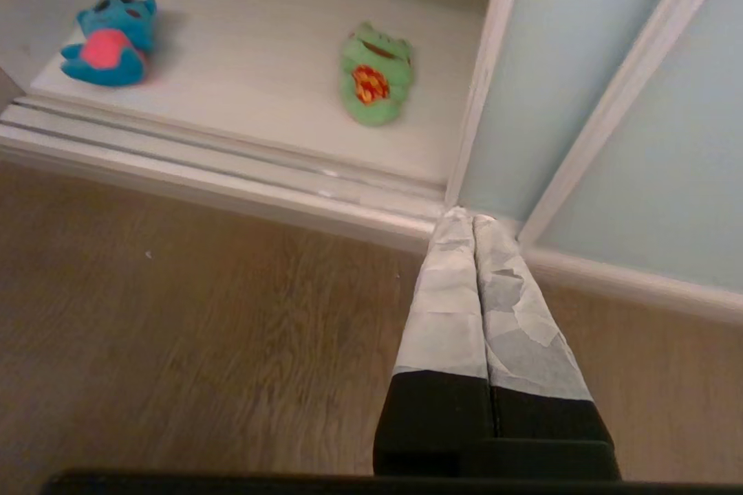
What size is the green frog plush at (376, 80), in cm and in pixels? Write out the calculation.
True size: about 16.4 cm
Endpoints: (375, 125), (378, 31)
Size in pixels = sqrt((378 - 375)^2 + (125 - 31)^2) = 94 px
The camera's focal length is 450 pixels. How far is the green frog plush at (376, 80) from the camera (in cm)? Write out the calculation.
Distance from the camera = focal length * true size / size in pixels = 450 * 16.4 / 94 = 78.5 cm
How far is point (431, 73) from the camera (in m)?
0.849
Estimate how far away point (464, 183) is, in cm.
66.0
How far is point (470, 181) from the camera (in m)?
0.653
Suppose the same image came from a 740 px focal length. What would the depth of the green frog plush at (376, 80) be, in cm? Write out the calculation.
Distance from the camera = focal length * true size / size in pixels = 740 * 16.4 / 94 = 129.1 cm
